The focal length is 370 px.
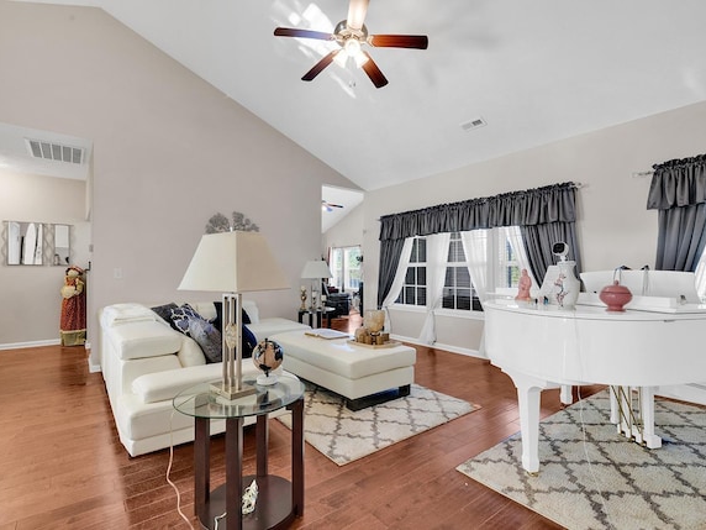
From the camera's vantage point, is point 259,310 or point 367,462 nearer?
point 367,462

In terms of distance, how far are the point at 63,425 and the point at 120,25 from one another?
4.55m

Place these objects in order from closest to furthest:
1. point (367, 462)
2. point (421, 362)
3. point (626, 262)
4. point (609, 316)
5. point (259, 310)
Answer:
1. point (609, 316)
2. point (367, 462)
3. point (626, 262)
4. point (421, 362)
5. point (259, 310)

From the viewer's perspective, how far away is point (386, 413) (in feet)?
10.3

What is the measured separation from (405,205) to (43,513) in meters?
5.47

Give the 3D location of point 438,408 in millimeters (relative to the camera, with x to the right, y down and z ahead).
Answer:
(756, 1263, 3262)

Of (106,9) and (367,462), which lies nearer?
(367,462)

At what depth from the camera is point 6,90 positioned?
3.93 meters

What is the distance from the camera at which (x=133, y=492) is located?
6.60ft

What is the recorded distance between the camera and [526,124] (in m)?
4.27

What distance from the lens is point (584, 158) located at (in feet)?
13.7

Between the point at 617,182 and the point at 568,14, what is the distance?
181cm

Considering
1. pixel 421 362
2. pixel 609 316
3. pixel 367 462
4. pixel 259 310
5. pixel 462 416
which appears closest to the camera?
pixel 609 316

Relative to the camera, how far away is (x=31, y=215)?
574 centimetres

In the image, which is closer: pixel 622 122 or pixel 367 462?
pixel 367 462

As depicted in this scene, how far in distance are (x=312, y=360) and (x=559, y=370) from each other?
2.27m

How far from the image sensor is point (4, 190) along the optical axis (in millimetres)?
5555

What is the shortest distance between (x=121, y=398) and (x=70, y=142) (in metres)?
3.57

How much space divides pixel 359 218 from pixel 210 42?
273 inches

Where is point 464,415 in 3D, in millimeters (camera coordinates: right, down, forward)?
(944, 1274, 3131)

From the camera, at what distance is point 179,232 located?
5016 millimetres

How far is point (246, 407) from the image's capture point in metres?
1.67

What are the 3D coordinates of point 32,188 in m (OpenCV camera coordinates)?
(-5.01, -1.20, 5.75)
